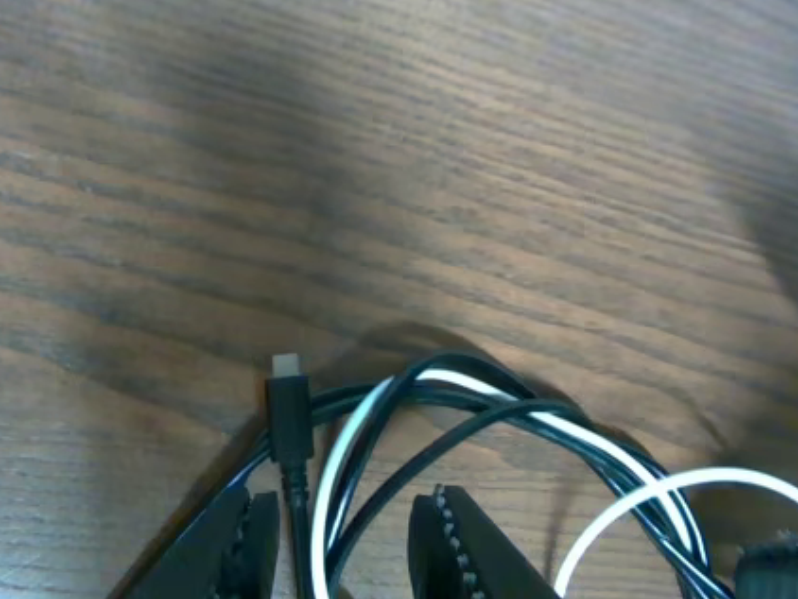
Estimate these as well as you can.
(1) Suppose something hits the black plug at pixel <290, 409> on the side next to the wood grain at pixel <118, 178>. Does the black plug at pixel <290, 409> move left or right in the image? Answer in JSON.
Solution: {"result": "right"}
(2) If a scanner read the photo column by column starting from the left, which would it reach first: the wood grain at pixel <118, 178> or the black plug at pixel <290, 409>? Answer in JSON.
Solution: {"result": "the wood grain"}
